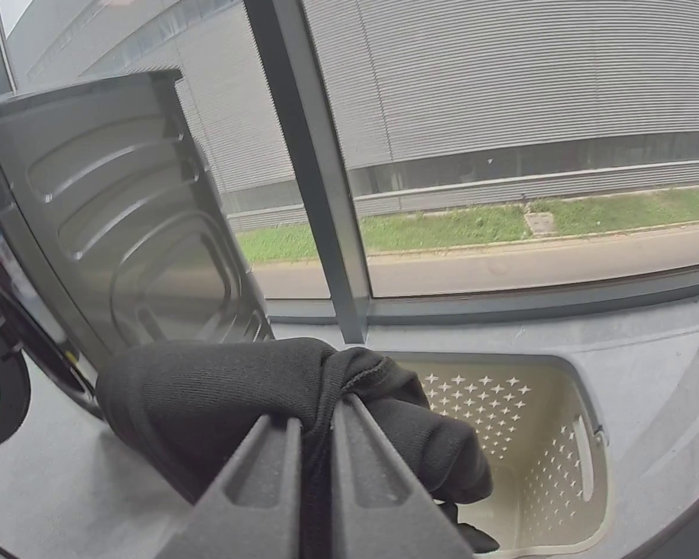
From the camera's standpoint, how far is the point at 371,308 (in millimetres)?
973

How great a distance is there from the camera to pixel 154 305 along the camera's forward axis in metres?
0.420

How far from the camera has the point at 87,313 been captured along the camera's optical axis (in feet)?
1.015

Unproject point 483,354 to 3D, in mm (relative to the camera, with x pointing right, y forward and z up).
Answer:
(182, 408, -105)

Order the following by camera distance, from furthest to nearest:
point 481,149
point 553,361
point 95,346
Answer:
1. point 481,149
2. point 553,361
3. point 95,346

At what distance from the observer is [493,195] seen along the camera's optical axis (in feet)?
2.322

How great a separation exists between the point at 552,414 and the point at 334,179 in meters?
0.618

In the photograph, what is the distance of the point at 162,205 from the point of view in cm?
43.1

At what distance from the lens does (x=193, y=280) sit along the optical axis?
50.4 cm

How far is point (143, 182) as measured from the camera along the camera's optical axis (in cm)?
39.1

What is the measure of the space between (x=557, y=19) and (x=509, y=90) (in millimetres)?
194

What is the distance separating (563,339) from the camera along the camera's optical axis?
766 millimetres

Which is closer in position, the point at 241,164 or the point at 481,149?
the point at 481,149

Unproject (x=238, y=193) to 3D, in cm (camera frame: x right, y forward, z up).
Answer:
(-32.6, 84.1, 25.0)

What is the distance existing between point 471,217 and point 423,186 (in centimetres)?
15.5

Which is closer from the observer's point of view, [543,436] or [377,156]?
[543,436]

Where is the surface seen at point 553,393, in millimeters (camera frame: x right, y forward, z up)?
(286, 388, -166)

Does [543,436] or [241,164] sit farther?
[241,164]

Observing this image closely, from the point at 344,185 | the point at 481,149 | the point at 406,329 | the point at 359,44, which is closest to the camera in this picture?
the point at 359,44

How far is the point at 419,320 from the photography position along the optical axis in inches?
36.66

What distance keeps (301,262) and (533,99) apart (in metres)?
0.768

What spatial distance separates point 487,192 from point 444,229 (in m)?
0.151

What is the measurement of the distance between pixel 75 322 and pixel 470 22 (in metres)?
0.838
